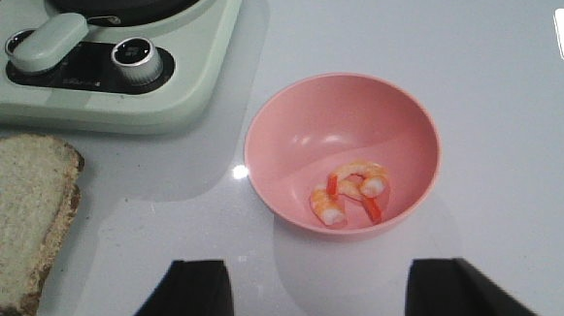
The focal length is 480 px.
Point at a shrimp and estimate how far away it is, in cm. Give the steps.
Pixel: (324, 205)
Opposite edges: (312, 192), (339, 222)
Span in pixels = √((339 - 312)² + (222 - 192)²) = 40 px
True span ≈ 3.0 cm
Depth = focal length · true span / span in pixels = 480 · 3.0 / 40 = 36.0 cm
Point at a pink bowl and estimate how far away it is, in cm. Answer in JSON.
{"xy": [328, 120], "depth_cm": 37.3}
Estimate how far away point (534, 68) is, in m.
0.436
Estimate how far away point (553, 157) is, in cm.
38.3
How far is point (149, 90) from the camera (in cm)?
35.9
